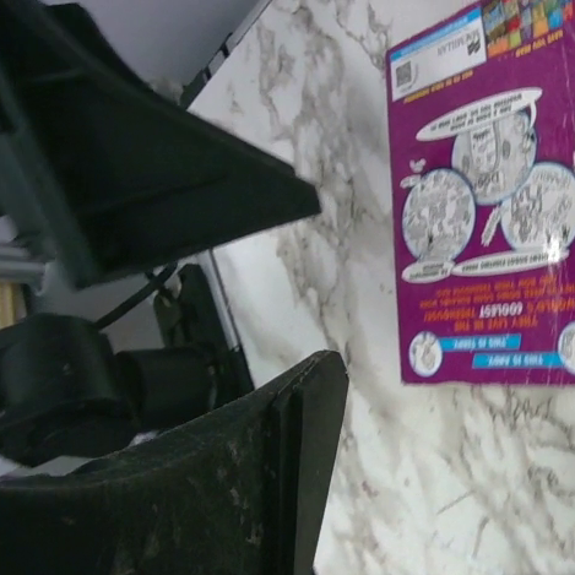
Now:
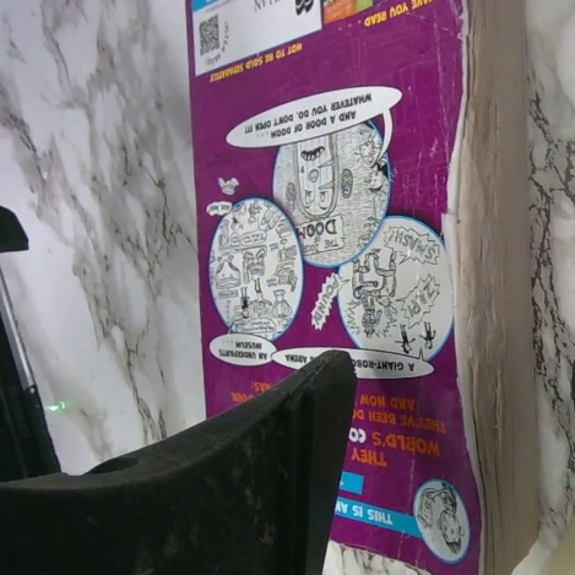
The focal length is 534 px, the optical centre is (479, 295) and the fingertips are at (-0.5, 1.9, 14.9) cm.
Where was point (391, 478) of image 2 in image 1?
[541, 331]
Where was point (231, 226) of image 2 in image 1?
[419, 191]
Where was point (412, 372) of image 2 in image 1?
[554, 258]
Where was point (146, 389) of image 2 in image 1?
[335, 329]
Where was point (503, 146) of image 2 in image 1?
out of view
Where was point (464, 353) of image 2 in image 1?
out of view
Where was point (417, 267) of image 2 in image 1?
[556, 192]
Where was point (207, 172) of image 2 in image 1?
[402, 159]
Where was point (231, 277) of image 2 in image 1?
[419, 224]
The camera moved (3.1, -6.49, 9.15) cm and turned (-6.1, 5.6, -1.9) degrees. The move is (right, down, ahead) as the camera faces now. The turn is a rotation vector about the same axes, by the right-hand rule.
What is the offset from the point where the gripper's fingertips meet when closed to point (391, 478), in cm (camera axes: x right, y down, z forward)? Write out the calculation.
Same point in image 1: (541, 331)
Lens distortion: small
Without the rotation = (541, 331) rotated by (6.1, -5.6, 1.9) degrees = (488, 275)
Disparity in y = 275 - 478 = -203 px
Pixels from centre = 275 - 295 = -20 px
Depth = (focal length × move down - pixels from centre × move ahead) / disparity = (534 × (-6.49) - (-20) × 9.15) / (-203) = (-3465.66 - (-183)) / (-203) = -3282.66 / (-203) = 16.2 cm
Right of the camera = (x - centre x) × depth / focal length = (391 - 479) × 16.2 / 534 = -2.7 cm
Down from the camera = (y - centre y) × depth / focal length = (478 - 295) × 16.2 / 534 = 5.6 cm
From the fingertips = (right, down, depth) - fingertips = (-2.7, 5.6, 16.2) - (-0.5, 1.9, 14.9) = (-2.2, 3.7, 1.3) cm
Between the fingers? no
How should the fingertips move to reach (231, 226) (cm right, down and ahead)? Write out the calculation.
Same point in image 1: (419, 191)
Lens distortion: small
Without the rotation = (419, 191) rotated by (6.1, -5.6, 1.9) degrees = (368, 125)
Disparity in x = 368 - 231 = 137 px
Pixels from centre = 368 - 479 = -111 px
Depth = (focal length × move right - pixels from centre × move ahead) / disparity = (534 × 3.1 - (-111) × 9.15) / 137 = (1655.4 - (-1015.65)) / 137 = 2671.05 / 137 = 19.5 cm
Right of the camera = (x - centre x) × depth / focal length = (231 - 479) × 19.5 / 534 = -9.1 cm
Down from the camera = (y - centre y) × depth / focal length = (226 - 295) × 19.5 / 534 = -2.5 cm
From the fingertips = (right, down, depth) - fingertips = (-9.1, -2.5, 19.5) - (-0.5, 1.9, 14.9) = (-8.6, -4.4, 4.6) cm
Between the fingers? no
